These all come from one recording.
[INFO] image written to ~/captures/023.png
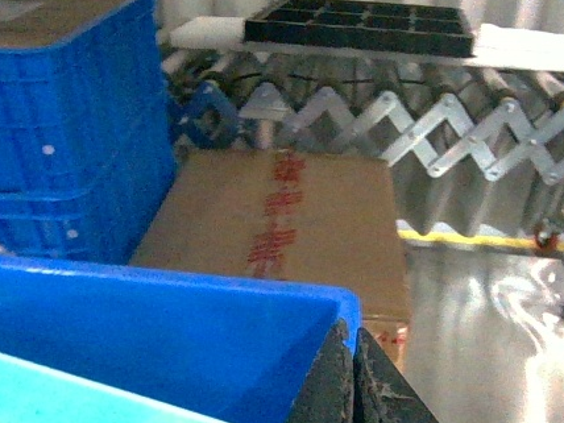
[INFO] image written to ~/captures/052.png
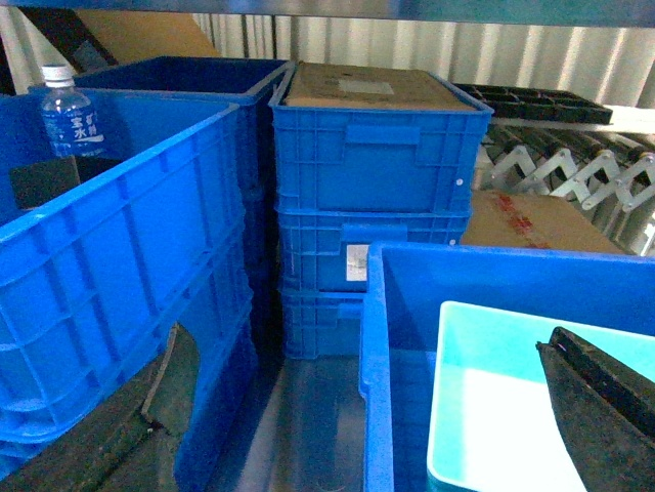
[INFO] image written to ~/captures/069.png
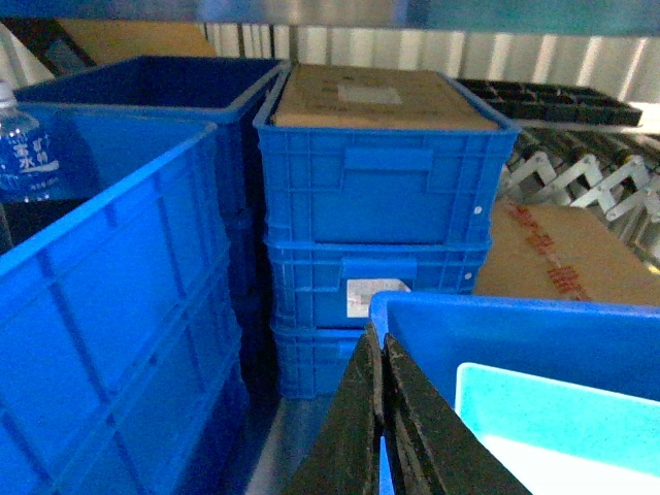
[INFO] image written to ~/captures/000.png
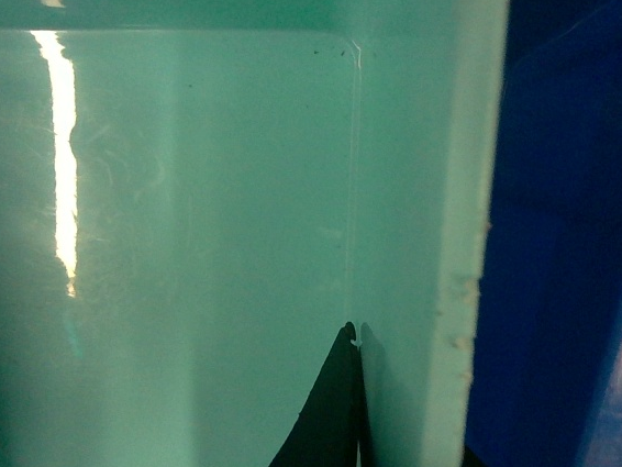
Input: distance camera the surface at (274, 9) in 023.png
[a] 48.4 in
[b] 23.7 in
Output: [a] 48.4 in
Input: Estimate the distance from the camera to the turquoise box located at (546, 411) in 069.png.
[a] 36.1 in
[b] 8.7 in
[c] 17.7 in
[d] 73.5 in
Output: [c] 17.7 in
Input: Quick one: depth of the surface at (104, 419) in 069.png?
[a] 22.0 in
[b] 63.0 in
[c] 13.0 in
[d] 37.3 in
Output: [c] 13.0 in
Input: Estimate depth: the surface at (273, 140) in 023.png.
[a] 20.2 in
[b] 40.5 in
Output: [b] 40.5 in
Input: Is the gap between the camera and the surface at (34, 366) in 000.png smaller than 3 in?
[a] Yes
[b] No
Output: [b] No
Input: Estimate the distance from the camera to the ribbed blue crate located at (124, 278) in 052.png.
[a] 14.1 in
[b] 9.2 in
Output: [a] 14.1 in
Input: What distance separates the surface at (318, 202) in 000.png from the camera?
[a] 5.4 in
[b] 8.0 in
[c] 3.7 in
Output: [a] 5.4 in
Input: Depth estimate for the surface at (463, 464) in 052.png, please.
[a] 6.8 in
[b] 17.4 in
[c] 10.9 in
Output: [b] 17.4 in
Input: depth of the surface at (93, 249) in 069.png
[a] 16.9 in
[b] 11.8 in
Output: [b] 11.8 in
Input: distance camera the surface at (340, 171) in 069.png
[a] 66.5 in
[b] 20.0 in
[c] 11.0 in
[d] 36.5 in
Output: [b] 20.0 in
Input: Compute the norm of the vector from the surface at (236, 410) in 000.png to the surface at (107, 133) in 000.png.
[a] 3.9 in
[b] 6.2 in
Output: [a] 3.9 in
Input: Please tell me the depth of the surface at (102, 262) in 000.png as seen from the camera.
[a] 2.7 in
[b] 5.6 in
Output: [b] 5.6 in
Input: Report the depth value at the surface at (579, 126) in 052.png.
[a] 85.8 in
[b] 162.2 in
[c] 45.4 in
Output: [c] 45.4 in
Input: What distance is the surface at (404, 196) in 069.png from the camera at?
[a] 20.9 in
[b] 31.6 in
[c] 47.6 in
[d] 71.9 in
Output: [a] 20.9 in
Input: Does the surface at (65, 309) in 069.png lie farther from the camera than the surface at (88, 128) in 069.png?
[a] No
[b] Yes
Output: [a] No
